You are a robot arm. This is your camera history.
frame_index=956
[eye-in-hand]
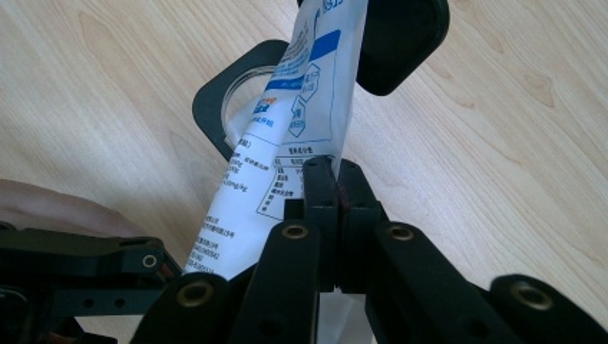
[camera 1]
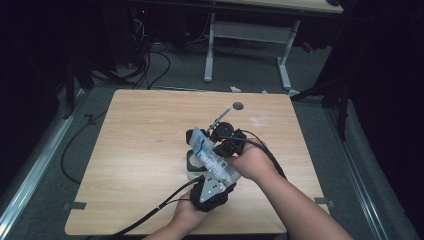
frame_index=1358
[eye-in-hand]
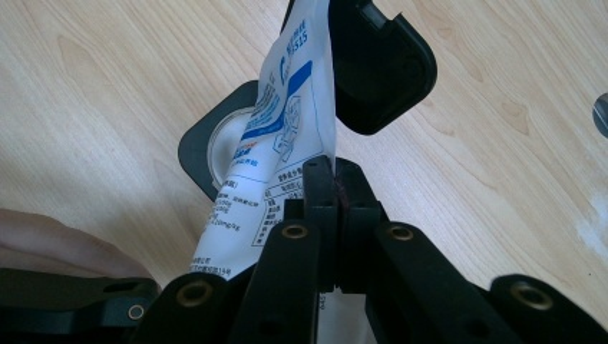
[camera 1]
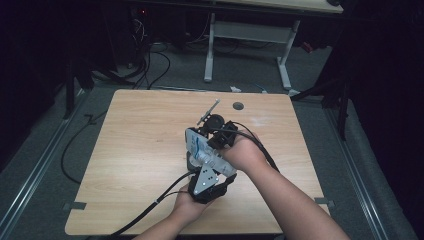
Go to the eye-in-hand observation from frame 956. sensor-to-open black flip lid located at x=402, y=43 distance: 14.0 cm
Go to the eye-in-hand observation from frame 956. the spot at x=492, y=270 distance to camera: 26.2 cm
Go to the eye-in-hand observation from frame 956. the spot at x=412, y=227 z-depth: 7.6 cm
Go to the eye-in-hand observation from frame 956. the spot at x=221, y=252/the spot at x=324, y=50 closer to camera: The spot at x=324, y=50
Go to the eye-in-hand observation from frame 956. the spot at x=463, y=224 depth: 26.5 cm
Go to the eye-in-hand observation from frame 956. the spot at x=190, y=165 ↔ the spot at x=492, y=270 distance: 26.7 cm
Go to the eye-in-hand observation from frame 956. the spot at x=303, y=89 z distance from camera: 12.8 cm
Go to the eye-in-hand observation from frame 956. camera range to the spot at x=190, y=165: 25.2 cm
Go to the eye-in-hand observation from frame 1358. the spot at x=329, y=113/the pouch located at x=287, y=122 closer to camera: The spot at x=329, y=113
